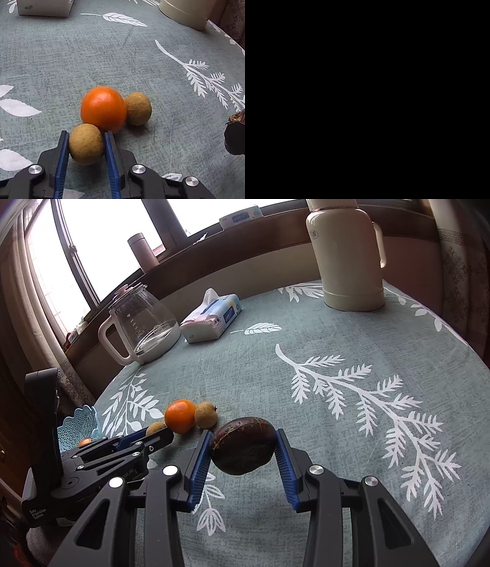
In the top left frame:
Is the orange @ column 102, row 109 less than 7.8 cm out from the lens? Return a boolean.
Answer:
False
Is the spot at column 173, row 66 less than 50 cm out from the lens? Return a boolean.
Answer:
True
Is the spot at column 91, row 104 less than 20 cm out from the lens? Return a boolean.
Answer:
True
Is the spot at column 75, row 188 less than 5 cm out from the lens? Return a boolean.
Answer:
False
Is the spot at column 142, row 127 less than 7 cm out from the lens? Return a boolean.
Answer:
False
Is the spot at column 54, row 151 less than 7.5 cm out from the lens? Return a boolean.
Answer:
False
